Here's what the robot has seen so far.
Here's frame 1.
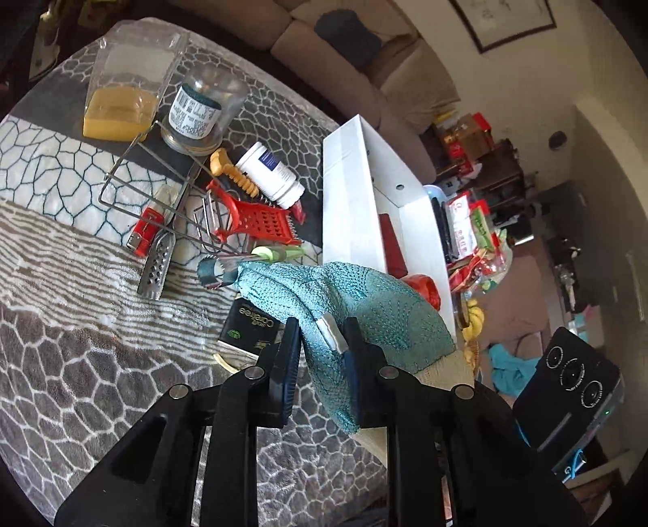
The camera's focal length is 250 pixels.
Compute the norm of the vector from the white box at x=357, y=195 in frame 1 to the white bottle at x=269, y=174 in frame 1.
4.9 inches
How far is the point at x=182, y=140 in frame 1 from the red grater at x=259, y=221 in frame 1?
5.3 inches
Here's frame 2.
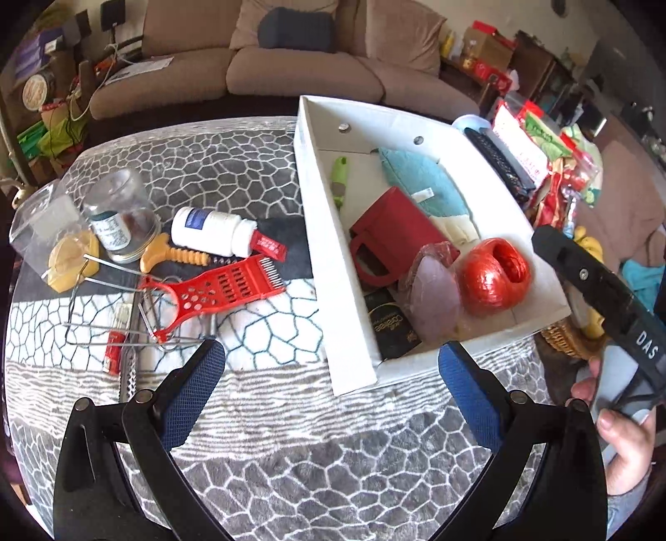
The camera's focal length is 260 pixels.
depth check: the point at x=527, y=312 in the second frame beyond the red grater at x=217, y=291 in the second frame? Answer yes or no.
Yes
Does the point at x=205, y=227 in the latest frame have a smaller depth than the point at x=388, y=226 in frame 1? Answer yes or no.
Yes
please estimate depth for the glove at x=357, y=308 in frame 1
5.4 inches
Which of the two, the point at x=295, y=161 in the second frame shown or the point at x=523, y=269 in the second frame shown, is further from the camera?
The point at x=295, y=161 in the second frame shown
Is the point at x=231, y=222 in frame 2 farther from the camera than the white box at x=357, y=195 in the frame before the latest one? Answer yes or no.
No
